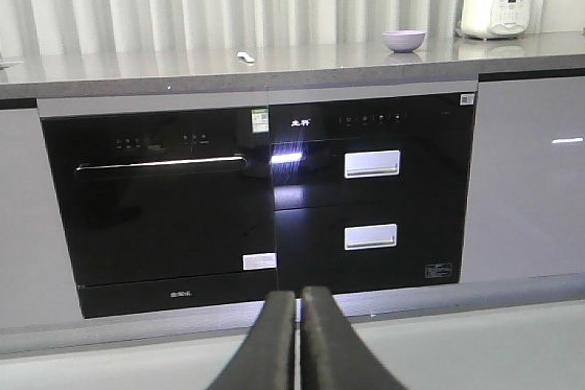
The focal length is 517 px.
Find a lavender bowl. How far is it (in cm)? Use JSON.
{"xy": [405, 41], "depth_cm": 156.1}
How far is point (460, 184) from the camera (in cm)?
154.9
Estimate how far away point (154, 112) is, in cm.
135.3
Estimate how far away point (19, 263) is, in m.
1.449
